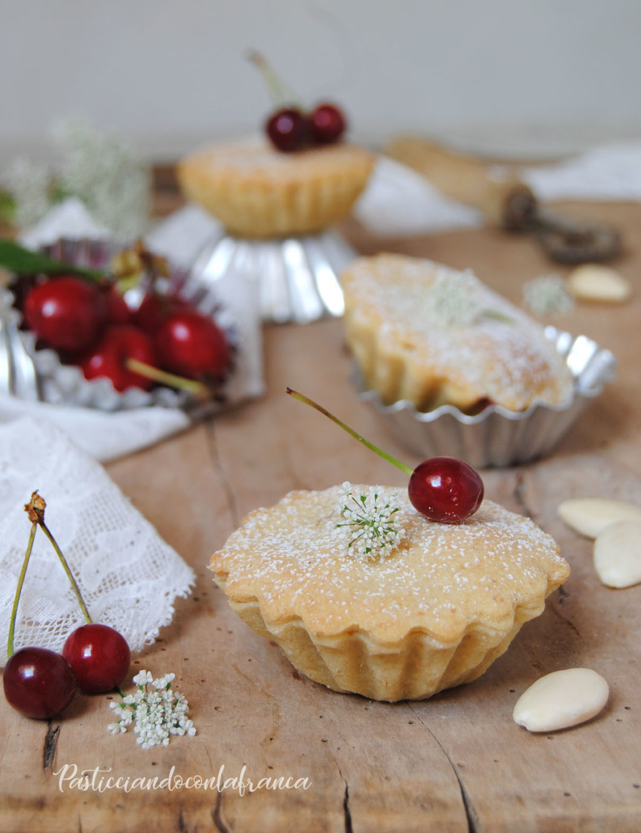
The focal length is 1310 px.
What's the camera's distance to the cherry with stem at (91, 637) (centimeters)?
33.1 cm

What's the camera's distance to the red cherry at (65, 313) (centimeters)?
44.6 cm

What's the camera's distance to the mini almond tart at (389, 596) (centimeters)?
31.8 cm

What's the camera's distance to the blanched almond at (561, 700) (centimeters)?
32.4 cm

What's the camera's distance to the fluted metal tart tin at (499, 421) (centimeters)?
41.3 cm

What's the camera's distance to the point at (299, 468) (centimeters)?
44.2 cm

